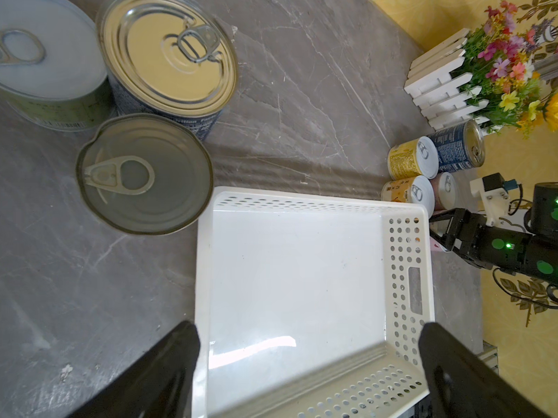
need to line the fingers up with the wide can @ column 35, row 53, which way, left or right?
(1) left
(2) right
Answer: (1)
Estimate the left/right move needed to align the gripper with the low can @ column 411, row 157.
(1) right: 19.2 centimeters
(2) left: 19.2 centimeters
Answer: (1)
Depth reading at the low can @ column 411, row 157?
(1) 66.5 centimeters
(2) 104.7 centimeters
(3) 165.0 centimeters
(4) 42.2 centimeters
Answer: (4)
Next target the narrow can @ column 169, row 55: what gripper-frame move gets the fingertips there?
(1) right: 9.4 centimeters, down: 10.0 centimeters, forward: 12.5 centimeters
(2) right: 9.4 centimeters, up: 10.0 centimeters, forward: 12.5 centimeters
(3) left: 9.4 centimeters, down: 10.0 centimeters, forward: 12.5 centimeters
(4) left: 9.4 centimeters, up: 10.0 centimeters, forward: 12.5 centimeters
Answer: (4)
